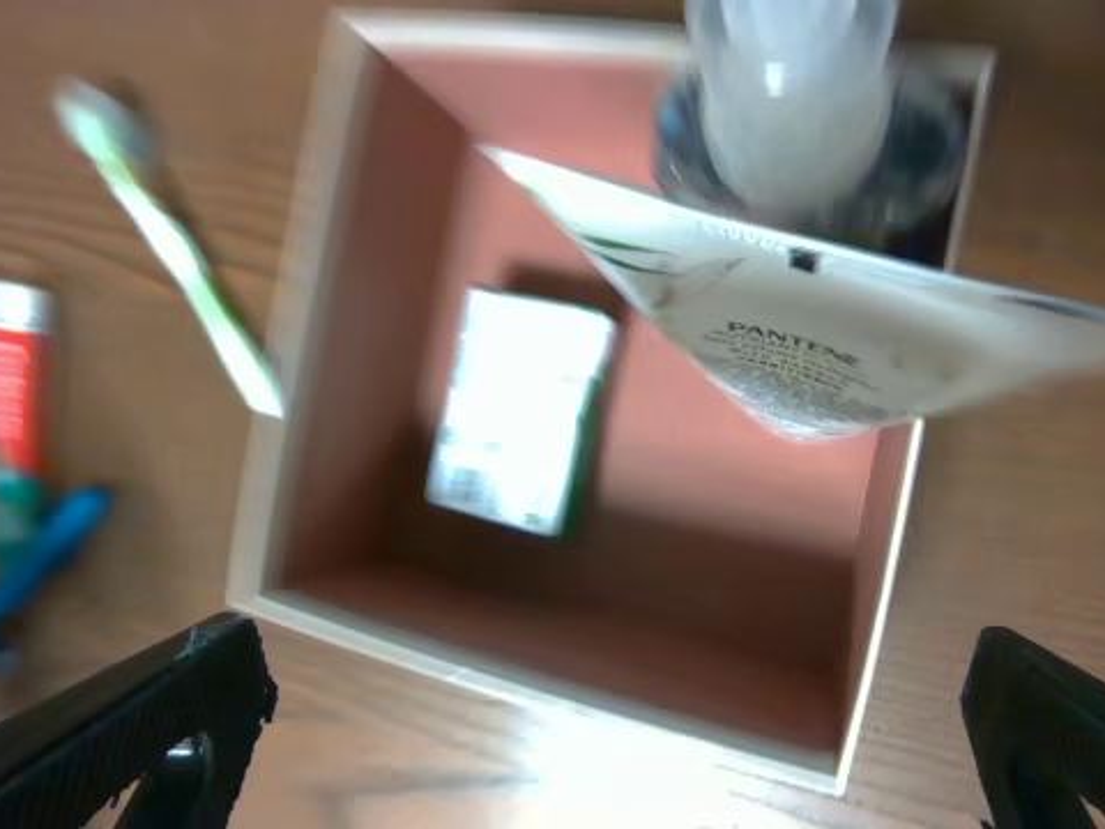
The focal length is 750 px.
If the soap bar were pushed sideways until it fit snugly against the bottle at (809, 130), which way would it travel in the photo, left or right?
right
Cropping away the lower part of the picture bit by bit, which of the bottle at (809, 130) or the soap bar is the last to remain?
the bottle
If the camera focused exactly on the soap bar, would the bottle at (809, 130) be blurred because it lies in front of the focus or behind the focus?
in front of the focus
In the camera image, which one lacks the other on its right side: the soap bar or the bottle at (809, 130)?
the bottle
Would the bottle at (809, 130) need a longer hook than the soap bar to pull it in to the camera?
no
